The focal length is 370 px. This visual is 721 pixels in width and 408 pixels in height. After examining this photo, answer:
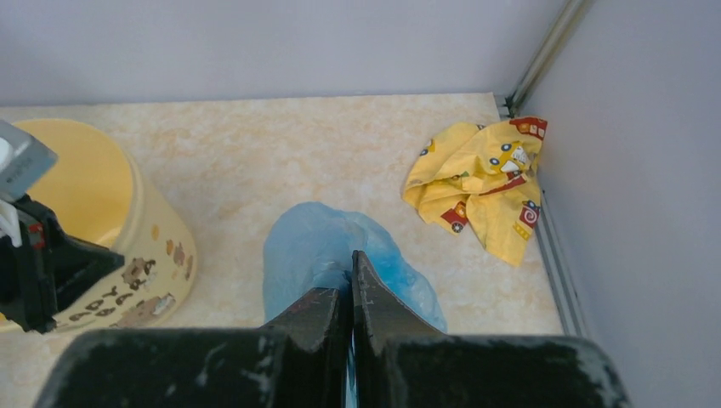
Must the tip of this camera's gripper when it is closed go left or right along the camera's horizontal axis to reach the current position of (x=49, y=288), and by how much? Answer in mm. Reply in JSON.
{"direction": "left", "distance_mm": 236}

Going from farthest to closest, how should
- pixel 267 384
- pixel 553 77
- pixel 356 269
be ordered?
pixel 553 77
pixel 356 269
pixel 267 384

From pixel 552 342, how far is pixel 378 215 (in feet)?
2.061

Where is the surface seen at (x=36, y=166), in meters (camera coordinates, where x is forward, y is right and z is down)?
(0.244, -0.218, -0.027)

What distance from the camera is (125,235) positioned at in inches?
14.57

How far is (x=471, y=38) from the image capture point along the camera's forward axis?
2.204ft

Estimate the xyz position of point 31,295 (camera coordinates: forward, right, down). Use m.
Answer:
(0.265, -0.240, 0.065)

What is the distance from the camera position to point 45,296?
27.5cm

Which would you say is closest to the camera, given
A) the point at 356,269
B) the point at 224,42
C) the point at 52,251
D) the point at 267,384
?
the point at 267,384

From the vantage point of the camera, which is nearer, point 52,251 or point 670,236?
point 52,251

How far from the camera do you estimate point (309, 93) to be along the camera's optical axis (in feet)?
2.512

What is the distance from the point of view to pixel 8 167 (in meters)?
0.228

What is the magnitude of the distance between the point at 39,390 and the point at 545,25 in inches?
39.22

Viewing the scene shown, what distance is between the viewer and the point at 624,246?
54.4 cm

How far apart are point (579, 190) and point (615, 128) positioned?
0.408ft

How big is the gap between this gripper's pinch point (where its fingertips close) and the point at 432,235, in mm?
518

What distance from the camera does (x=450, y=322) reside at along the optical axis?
1.922 ft

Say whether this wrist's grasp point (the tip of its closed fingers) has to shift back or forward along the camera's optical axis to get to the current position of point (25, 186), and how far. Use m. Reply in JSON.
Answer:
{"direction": "forward", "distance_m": 0.095}

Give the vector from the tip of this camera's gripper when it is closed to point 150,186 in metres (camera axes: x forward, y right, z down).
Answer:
(0.284, -0.245, -0.044)

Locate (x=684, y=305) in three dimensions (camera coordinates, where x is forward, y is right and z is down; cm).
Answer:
(45.5, 40.6, 12.4)

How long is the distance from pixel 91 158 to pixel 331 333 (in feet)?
1.633

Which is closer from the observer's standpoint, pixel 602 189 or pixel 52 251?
pixel 52 251

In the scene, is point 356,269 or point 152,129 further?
point 152,129

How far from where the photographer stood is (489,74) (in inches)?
29.80

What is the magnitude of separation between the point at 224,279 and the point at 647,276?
62.9 centimetres

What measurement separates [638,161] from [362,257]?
21.50 inches

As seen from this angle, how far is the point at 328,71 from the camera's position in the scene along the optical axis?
71.7 centimetres
